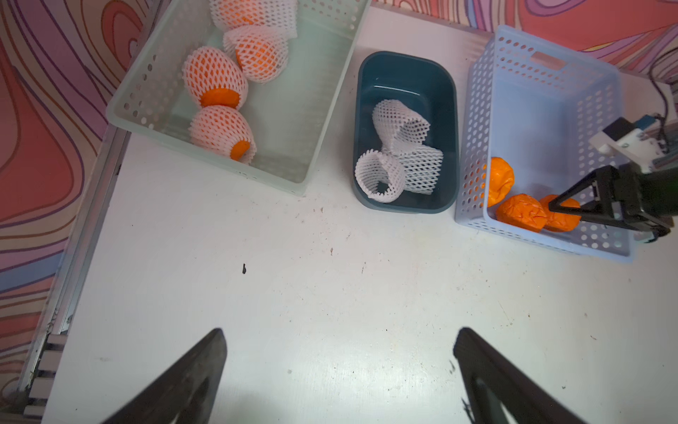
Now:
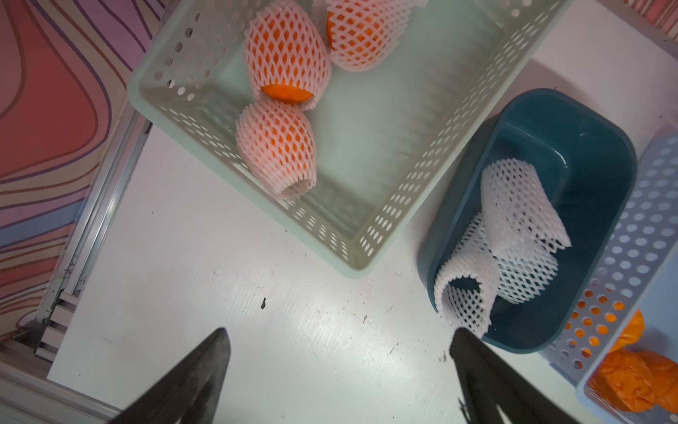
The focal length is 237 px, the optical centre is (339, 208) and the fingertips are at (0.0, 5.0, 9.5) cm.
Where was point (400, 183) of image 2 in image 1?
[312, 128]
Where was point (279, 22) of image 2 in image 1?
[203, 55]
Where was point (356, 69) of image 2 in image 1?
[264, 79]
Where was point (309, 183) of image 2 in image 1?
[251, 148]
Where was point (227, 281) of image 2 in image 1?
[208, 261]
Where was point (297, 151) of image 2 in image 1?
[234, 123]
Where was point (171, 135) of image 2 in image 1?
[145, 134]
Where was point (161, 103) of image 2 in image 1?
[133, 120]
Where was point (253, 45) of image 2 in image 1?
[189, 72]
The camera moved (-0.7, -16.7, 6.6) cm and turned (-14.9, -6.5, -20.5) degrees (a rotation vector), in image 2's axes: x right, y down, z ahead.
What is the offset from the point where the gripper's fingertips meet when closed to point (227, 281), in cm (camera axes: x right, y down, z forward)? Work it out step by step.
In image 1: (208, 261)
Lens distortion: small
Without the rotation = (208, 261) rotated by (14.9, 6.5, 20.5) degrees = (242, 157)
Disparity in y = 157 − 281 = -124 px
Pixels from centre = 157 − 208 = -51 px
Depth = (focal length × move down − pixels from centre × move ahead) ÷ disparity = (237 × (-16.7) − (-51) × 6.6) ÷ (-124) = (-3957.9 − (-336.6)) ÷ (-124) = -3621.3 ÷ (-124) = 29.2 cm
Right of the camera ≈ -13.8 cm
Down from the camera ≈ 8.4 cm
Offset = (right, down, depth) − fingertips = (-13.8, 8.4, 29.2) − (0.0, 5.0, 9.5) = (-13.8, 3.4, 19.7) cm
If I closed now, would that point be between the fingertips? no
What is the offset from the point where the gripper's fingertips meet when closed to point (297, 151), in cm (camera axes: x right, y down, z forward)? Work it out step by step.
In image 1: (234, 123)
Lens distortion: small
Without the rotation = (234, 123) rotated by (14.9, 6.5, 20.5) degrees = (302, 18)
Disparity in y = 18 − 151 = -133 px
Pixels from centre = 18 − 208 = -190 px
Depth = (focal length × move down − pixels from centre × move ahead) ÷ disparity = (237 × (-16.7) − (-190) × 6.6) ÷ (-133) = (-3957.9 − (-1254)) ÷ (-133) = -2703.9 ÷ (-133) = 20.3 cm
Right of the camera ≈ -3.6 cm
Down from the camera ≈ -4.6 cm
Offset = (right, down, depth) − fingertips = (-3.6, -4.6, 20.3) − (0.0, 5.0, 9.5) = (-3.6, -9.6, 10.8) cm
If I closed now, would that point be between the fingertips? no
